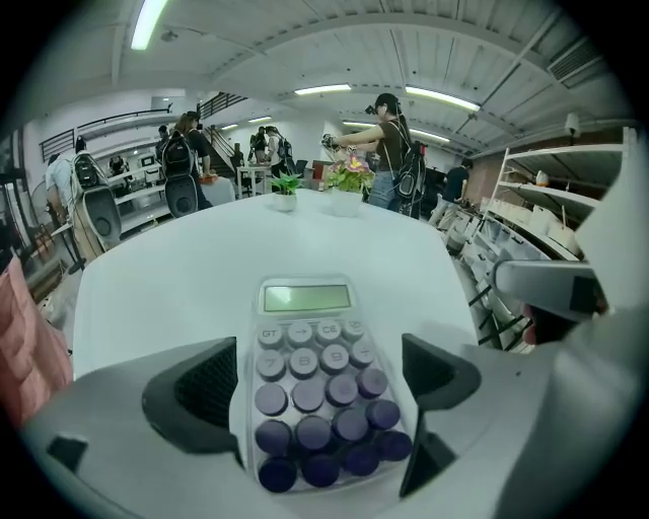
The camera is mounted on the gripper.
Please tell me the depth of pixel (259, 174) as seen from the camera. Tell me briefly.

Approximately 336.1 cm.

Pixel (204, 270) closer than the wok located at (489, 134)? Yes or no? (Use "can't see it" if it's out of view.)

can't see it

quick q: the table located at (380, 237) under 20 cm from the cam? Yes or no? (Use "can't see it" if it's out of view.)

No

